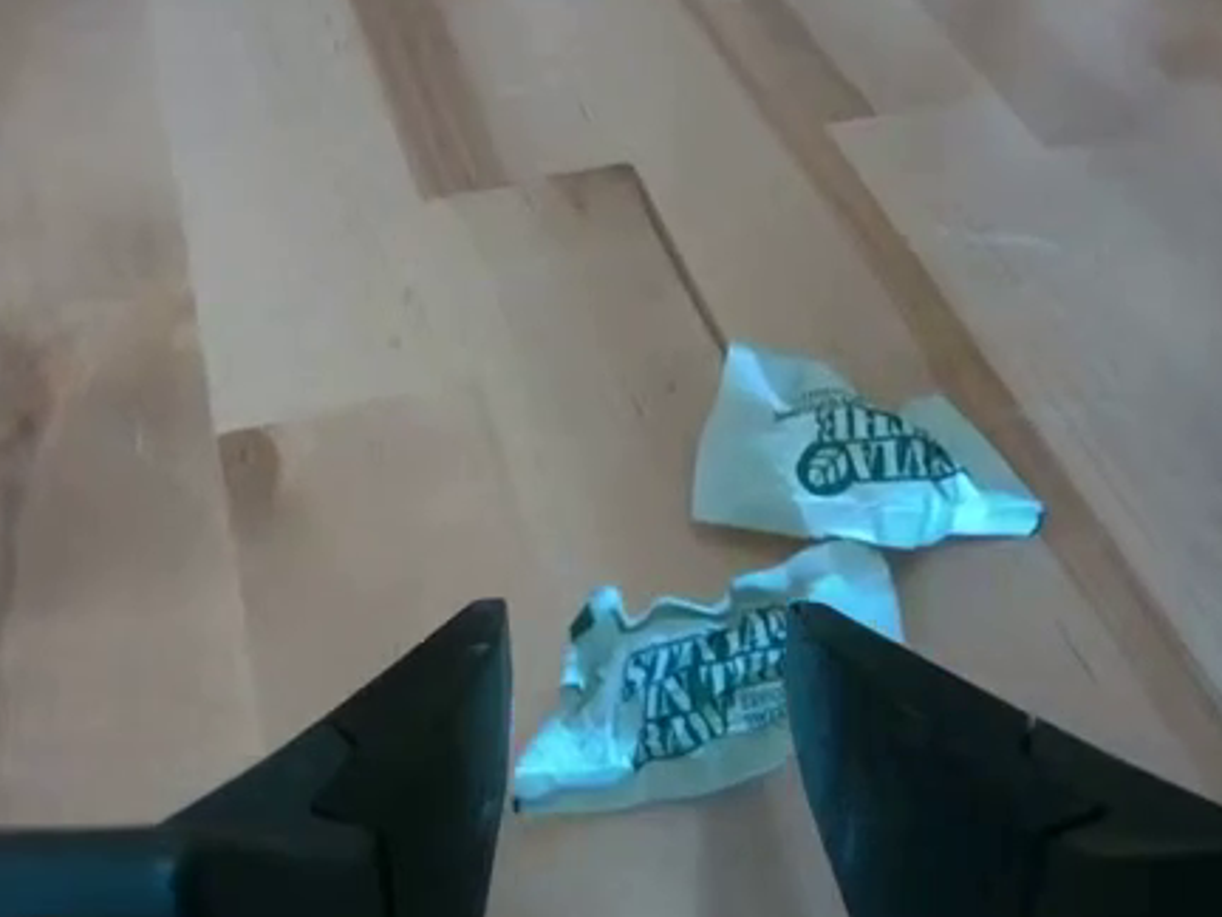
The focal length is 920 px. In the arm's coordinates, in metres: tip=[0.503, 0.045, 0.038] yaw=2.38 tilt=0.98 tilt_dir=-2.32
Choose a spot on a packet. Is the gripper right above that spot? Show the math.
Packet: at (652, 691)
Spot straight below the gripper: (645, 693)
Gap right in the picture ≈ 0.001 m
Gap up in the picture ≈ 0.001 m
Picture right, in the arm's axes = (cos(yaw), sin(yaw)) = (cos(2.38), sin(2.38)) = (-0.724, 0.690)
Picture up, in the arm's axes = (-sin(yaw), cos(yaw)) = (-0.690, -0.724)
Move = gap right × picture right + gap up × picture up = 0.001 × (-0.724, 0.690) + 0.001 × (-0.690, -0.724) = (-0.001, 0.000) m
New position = tip + move = (0.503, 0.045) + (-0.001, 0.000) = (0.502, 0.045) m
Distance to move = √((-0.001)² + 0.000²) = 0.001 m
Lined up (within 0.02 m)? 0.001 < 0.02, so yes
